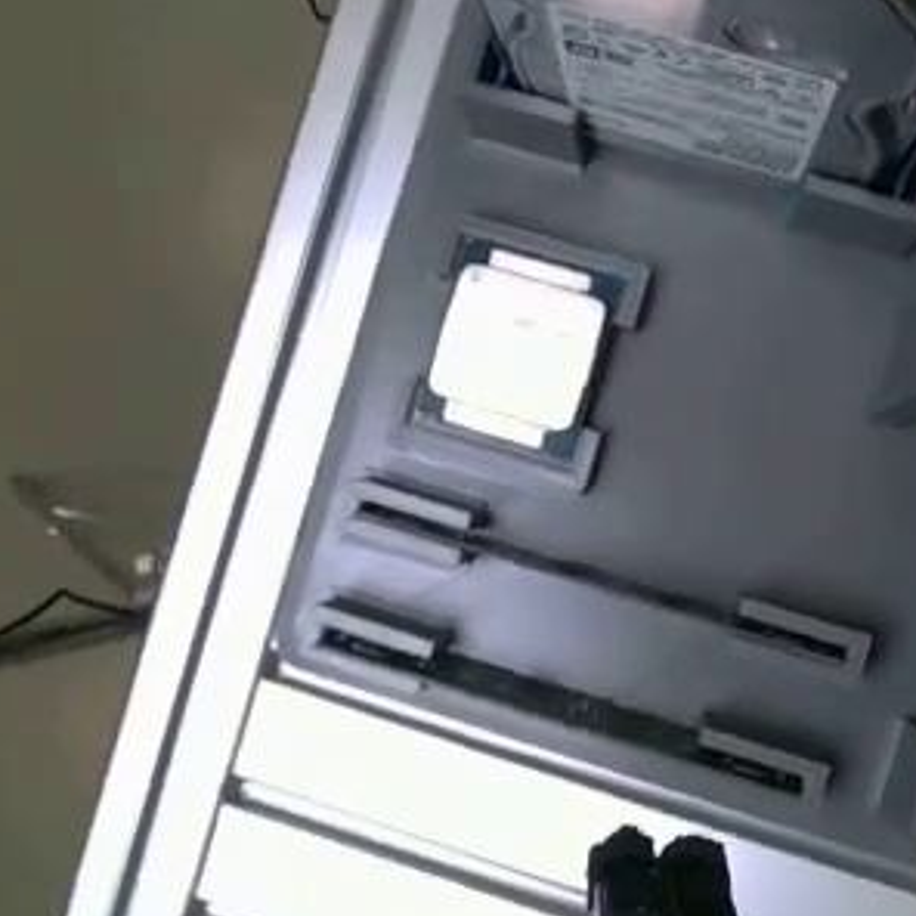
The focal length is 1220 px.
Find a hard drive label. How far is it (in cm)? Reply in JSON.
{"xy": [663, 88], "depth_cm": 27.6}
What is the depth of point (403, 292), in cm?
35.0
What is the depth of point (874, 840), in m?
0.339
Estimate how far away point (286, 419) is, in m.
0.365
